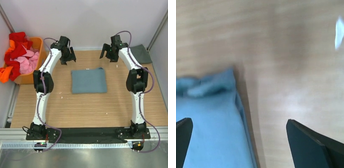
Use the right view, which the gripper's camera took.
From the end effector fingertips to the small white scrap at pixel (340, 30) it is 0.145m.
